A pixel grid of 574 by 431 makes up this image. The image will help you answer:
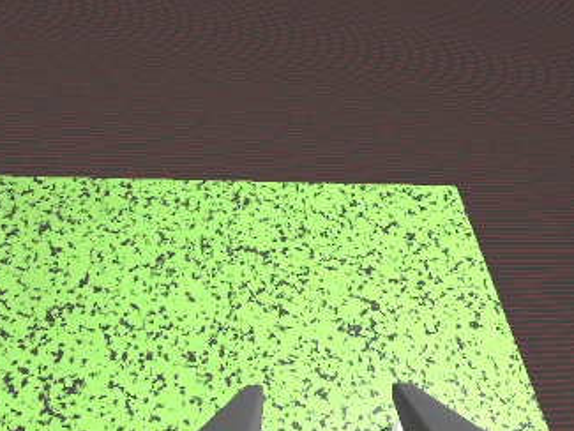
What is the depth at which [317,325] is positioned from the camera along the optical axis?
563 millimetres

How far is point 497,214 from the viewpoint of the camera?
196.6 centimetres

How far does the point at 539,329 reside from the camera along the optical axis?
1705 mm

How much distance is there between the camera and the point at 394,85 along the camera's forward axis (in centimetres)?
232.3

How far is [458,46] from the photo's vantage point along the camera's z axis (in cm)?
257.0

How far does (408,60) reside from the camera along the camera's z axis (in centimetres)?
244.5

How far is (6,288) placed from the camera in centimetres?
53.8

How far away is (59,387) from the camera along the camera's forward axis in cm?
49.1

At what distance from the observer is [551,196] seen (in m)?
2.061
